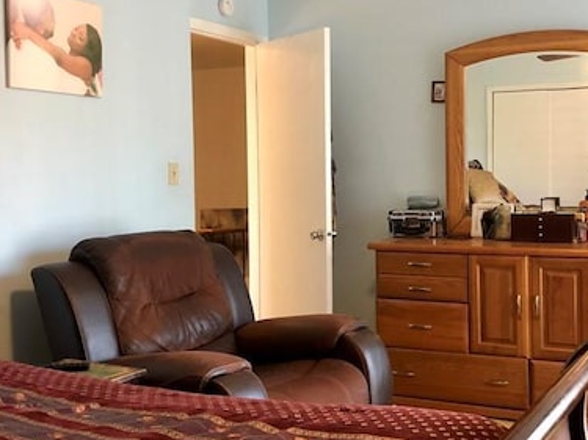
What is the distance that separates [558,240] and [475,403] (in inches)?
35.5

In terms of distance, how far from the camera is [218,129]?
7367 mm

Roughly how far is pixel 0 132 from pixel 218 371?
1.33 meters

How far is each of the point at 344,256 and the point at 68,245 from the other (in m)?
1.85

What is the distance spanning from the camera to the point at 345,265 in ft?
15.2

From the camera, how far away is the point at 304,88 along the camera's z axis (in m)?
4.26

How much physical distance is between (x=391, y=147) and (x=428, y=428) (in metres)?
3.20

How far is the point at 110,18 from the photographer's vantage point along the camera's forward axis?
135 inches

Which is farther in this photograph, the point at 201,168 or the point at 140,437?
the point at 201,168

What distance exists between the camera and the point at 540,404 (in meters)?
1.26

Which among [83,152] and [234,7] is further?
[234,7]

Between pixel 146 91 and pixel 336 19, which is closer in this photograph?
pixel 146 91

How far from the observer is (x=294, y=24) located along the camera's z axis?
184 inches

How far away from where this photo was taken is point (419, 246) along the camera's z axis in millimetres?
3893

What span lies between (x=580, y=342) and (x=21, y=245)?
2466 millimetres

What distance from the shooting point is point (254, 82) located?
4575 millimetres

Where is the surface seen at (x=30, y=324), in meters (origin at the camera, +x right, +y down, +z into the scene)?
(-1.03, 0.41, 3.13)

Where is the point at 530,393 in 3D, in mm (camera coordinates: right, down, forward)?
(1137, 836, 3686)

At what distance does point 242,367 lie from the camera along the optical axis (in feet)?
7.85

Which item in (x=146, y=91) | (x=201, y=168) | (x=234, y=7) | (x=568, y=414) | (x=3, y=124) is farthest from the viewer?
(x=201, y=168)

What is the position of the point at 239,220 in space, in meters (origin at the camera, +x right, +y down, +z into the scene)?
(-0.51, 0.00, 7.27)

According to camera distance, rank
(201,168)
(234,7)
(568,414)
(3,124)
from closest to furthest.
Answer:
(568,414)
(3,124)
(234,7)
(201,168)

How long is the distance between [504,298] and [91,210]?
6.40 ft
